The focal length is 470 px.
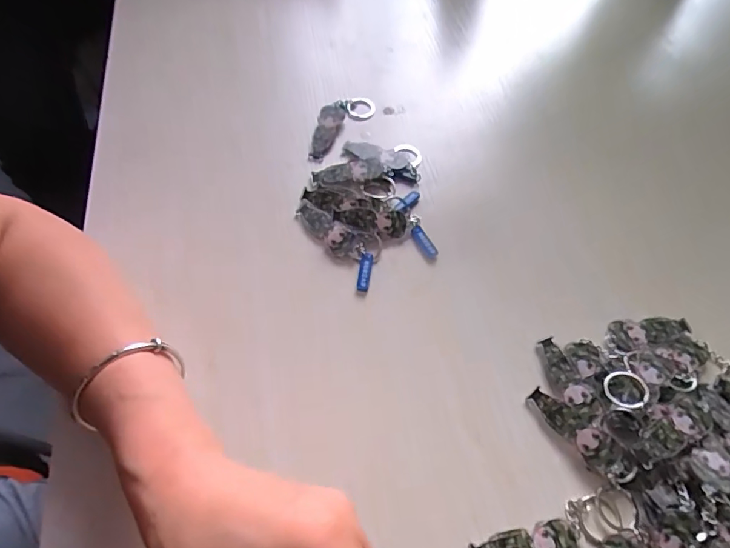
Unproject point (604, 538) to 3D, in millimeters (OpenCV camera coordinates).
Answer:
(134, 147, 261)

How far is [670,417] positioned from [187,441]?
277mm

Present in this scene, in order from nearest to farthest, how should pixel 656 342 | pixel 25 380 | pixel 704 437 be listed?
pixel 704 437 → pixel 656 342 → pixel 25 380

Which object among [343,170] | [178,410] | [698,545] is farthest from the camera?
[343,170]

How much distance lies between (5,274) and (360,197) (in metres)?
0.23

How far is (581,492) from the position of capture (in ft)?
0.90

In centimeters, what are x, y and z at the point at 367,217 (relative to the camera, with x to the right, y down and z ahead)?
(0.2, -4.3, 35.6)

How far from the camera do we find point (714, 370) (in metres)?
0.31

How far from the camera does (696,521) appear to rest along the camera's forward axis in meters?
0.25

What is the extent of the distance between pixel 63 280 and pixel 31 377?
1.01 meters

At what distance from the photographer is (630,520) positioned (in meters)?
0.27

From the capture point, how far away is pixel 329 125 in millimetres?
415

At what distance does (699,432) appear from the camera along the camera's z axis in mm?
280

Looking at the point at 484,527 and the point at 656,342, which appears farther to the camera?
the point at 656,342

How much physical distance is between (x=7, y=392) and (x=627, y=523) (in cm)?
120.0

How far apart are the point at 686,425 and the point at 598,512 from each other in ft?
0.25

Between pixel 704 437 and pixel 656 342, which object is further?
pixel 656 342

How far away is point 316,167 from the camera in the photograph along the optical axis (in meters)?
0.39

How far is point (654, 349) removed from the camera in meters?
0.32

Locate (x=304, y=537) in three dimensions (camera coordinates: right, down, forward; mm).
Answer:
(-22, 93, 166)

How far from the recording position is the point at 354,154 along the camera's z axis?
401mm

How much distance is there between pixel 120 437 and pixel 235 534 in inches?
2.95

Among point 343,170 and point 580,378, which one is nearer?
point 580,378
